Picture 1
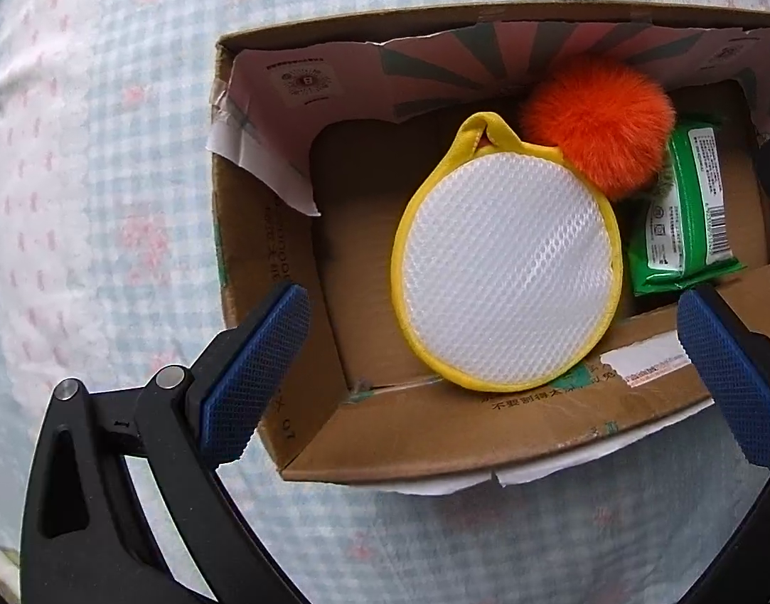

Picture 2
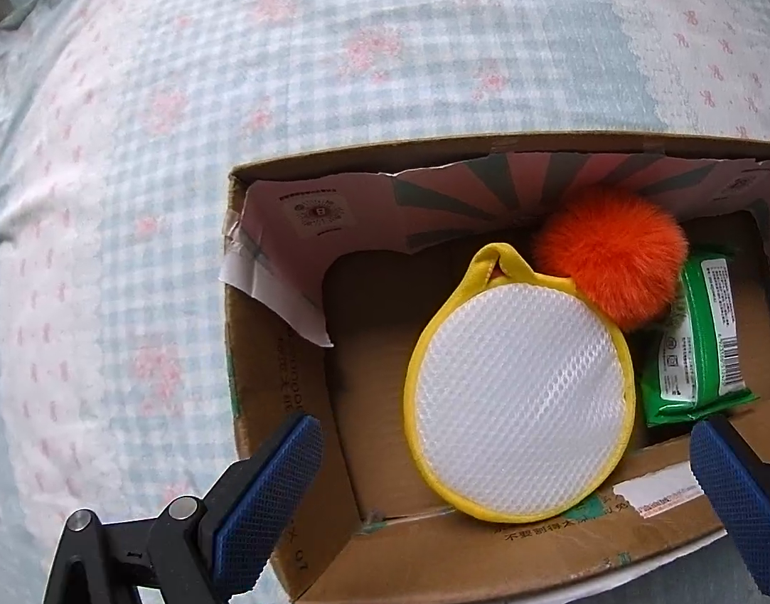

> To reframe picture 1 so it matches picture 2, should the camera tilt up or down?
up
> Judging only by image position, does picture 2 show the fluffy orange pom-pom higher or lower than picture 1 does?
lower
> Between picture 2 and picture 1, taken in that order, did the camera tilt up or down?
down
